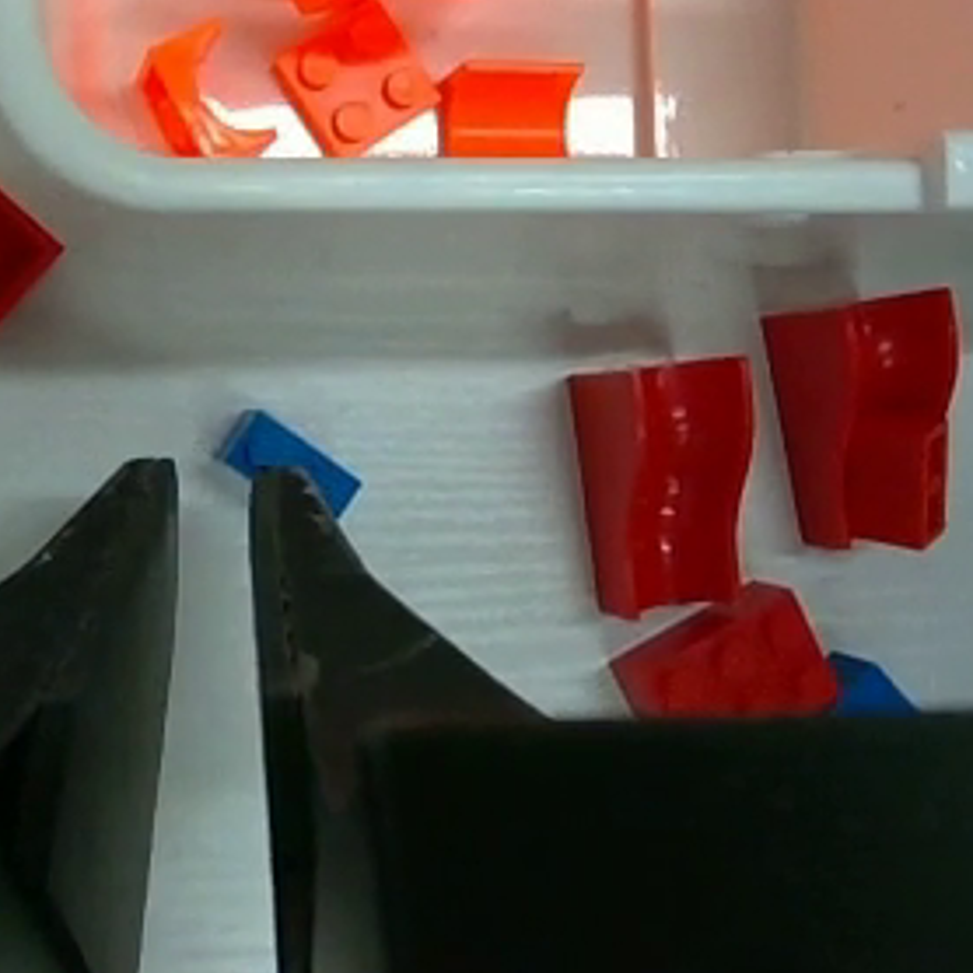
Along its longest axis, how long is the small red curved plastic brick seen at (x=862, y=369)? Tell me briefly.
Answer:
Somewhere around 1.2 inches.
How far into the scene is the small red curved plastic brick seen at (x=862, y=369), counting from the camera? Tell me briefly.
Answer:
That's 6.8 inches.
